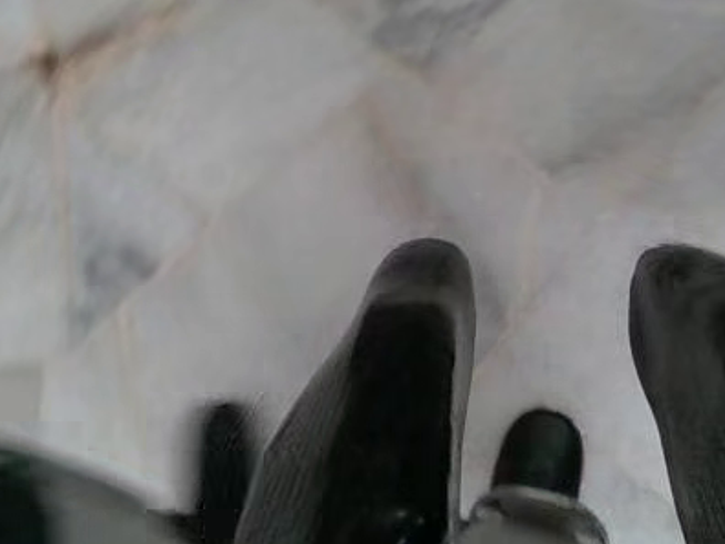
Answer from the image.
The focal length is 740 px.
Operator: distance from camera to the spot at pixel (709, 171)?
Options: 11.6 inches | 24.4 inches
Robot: 24.4 inches
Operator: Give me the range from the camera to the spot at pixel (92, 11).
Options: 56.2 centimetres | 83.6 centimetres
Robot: 83.6 centimetres
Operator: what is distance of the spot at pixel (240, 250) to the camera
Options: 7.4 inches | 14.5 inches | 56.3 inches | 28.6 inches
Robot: 28.6 inches
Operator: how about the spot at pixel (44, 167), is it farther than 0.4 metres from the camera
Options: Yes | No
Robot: Yes
